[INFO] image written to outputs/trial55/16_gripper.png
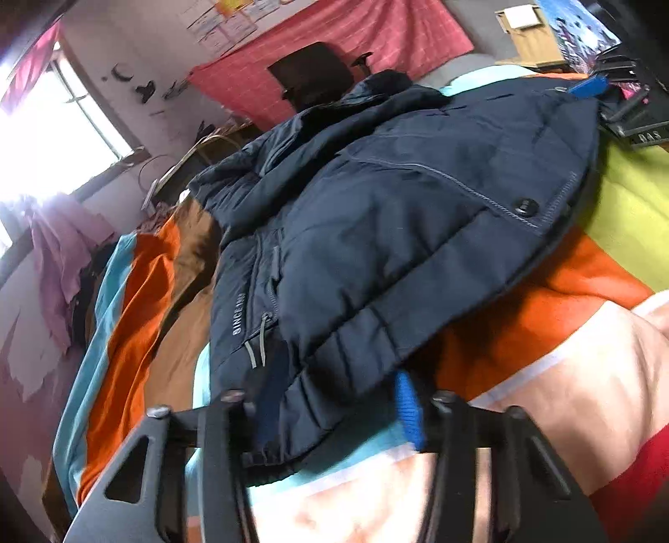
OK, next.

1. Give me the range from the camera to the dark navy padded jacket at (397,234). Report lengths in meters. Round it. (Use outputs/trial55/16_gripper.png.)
0.12 m
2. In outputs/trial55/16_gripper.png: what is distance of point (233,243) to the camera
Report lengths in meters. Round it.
0.35 m
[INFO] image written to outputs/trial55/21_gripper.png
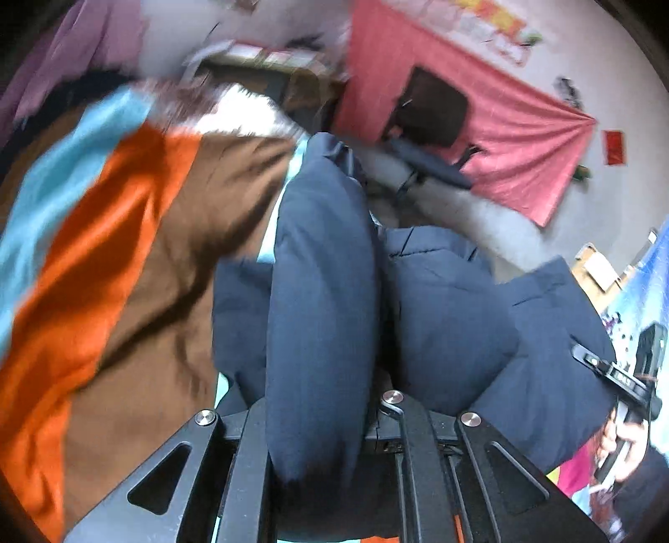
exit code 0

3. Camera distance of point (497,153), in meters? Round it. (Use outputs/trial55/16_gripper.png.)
0.13 m
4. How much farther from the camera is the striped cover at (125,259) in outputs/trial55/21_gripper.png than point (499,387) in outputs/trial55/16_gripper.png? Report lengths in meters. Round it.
0.16 m
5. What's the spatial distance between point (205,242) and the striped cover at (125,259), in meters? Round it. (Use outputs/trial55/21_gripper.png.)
0.12 m
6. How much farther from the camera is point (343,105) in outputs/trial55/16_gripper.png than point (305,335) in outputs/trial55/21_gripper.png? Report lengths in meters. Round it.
0.25 m
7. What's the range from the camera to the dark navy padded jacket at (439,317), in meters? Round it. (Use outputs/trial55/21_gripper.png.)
0.17 m
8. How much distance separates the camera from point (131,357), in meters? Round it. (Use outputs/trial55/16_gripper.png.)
0.30 m
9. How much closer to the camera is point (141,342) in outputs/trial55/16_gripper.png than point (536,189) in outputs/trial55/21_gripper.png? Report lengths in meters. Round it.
1.11 m
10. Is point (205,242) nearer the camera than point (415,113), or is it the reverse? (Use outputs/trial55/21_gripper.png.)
point (205,242)
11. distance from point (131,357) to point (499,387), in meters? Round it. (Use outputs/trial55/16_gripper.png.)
0.46 m
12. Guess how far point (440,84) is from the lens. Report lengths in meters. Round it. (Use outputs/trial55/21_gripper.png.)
1.08 m
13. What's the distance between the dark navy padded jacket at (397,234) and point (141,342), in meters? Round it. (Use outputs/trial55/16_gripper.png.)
0.42 m
